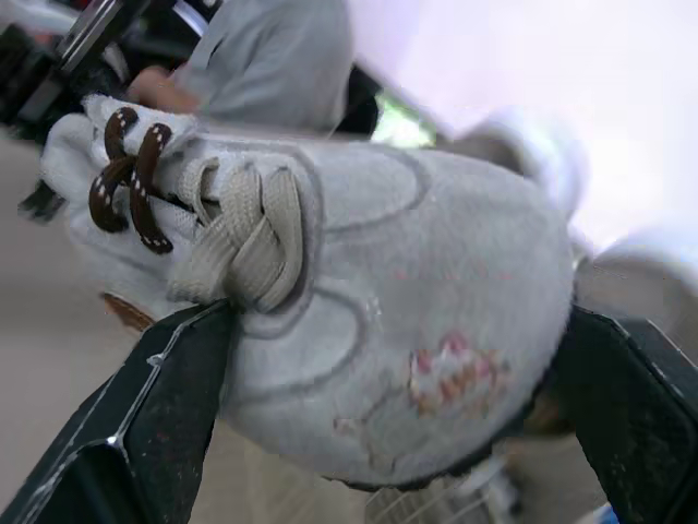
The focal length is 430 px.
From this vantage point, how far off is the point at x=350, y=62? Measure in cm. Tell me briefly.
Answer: Estimated at 83.7 cm.
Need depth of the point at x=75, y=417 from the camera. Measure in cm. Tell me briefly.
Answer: Approximately 6.0 cm.
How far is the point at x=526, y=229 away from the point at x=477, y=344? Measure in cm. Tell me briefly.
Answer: Straight line: 2.4 cm.
